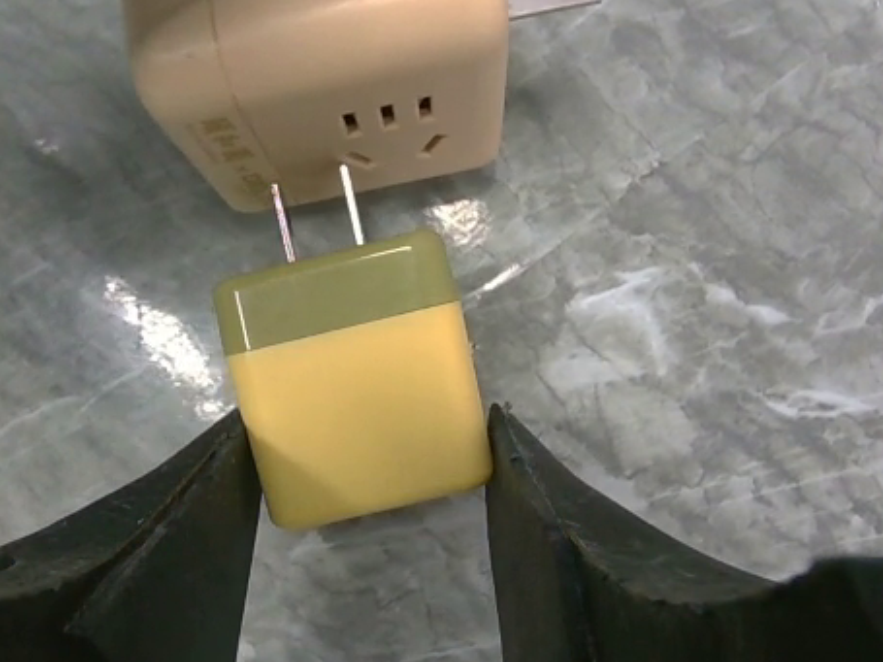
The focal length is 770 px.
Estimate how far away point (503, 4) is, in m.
0.111
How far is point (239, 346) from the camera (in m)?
0.128
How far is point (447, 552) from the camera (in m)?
0.170
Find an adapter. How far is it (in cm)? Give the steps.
Position in the image: (313, 37)
Edge pixels: (131, 56), (510, 18)
Size in the image = sqrt((510 - 131)**2 + (56 - 18)**2) = 381 px
Actual size ~ 5.7 cm
Distance = focal length * actual size / size in the image = 770 * 5.7 / 381 = 11.5 cm
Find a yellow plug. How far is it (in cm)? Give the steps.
Position in the image: (348, 346)
Edge pixels: (232, 372), (463, 314)
Size in the image = sqrt((463 - 232)**2 + (372 - 314)**2) = 238 px
Actual size ~ 4.0 cm
Distance = focal length * actual size / size in the image = 770 * 4.0 / 238 = 12.9 cm
